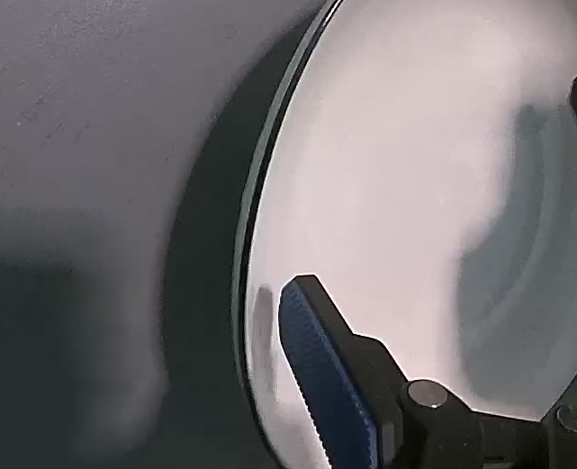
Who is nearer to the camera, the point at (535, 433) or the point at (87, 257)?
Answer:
The point at (535, 433).
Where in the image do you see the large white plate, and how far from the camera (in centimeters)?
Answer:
(433, 159), 15.6 centimetres
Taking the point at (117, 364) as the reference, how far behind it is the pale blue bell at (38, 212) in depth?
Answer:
Pale blue bell not visible.
